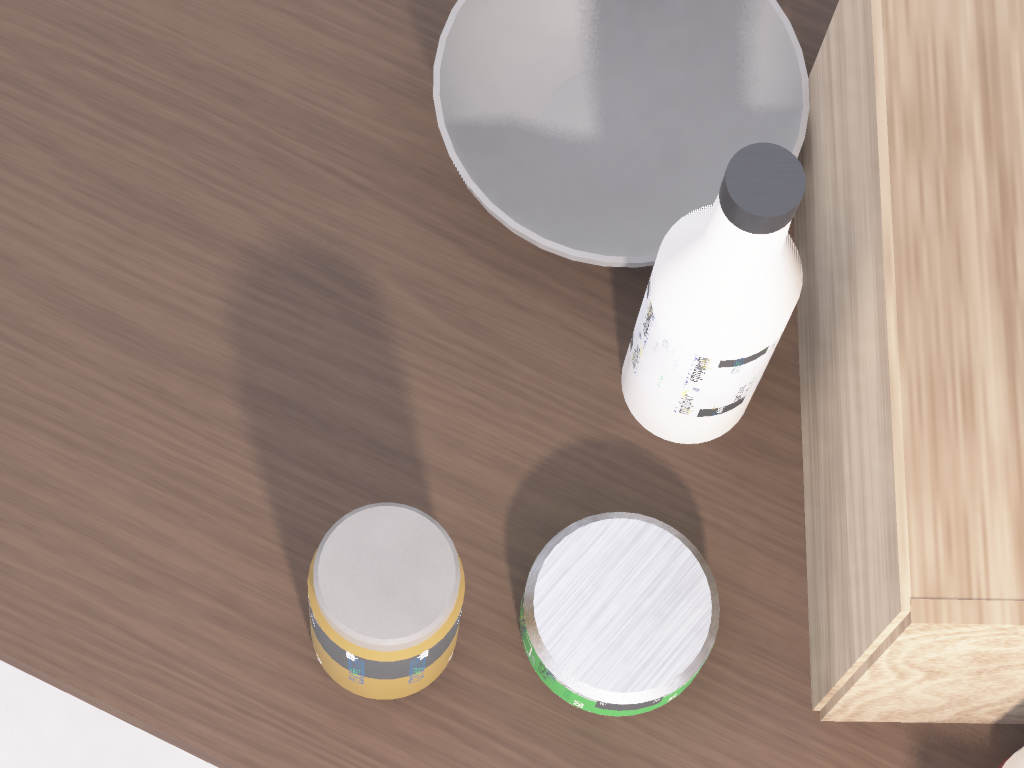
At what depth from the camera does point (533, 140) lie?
1.152m

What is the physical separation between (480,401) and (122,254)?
179 millimetres

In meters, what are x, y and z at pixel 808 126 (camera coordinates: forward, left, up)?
(1.118, -0.136, 0.118)

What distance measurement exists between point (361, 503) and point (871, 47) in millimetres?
306

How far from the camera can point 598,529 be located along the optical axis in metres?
1.060

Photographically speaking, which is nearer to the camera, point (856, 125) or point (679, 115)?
point (856, 125)

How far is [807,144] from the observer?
111.9 centimetres

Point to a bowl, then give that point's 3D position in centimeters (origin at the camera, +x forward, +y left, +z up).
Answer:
(612, 112), at (115.9, -4.8, 12.9)

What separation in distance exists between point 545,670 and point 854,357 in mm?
190

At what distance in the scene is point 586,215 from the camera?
1140 mm

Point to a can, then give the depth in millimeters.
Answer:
(619,613), 1049 millimeters

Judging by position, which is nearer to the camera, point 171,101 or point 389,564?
point 389,564

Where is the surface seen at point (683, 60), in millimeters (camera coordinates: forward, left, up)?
(1166, -82, 154)

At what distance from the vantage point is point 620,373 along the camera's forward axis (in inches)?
44.15

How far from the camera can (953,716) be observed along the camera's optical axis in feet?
3.490

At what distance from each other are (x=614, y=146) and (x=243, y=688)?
0.308 m

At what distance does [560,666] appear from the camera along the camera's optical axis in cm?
104.0

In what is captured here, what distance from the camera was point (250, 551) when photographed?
108.4 centimetres
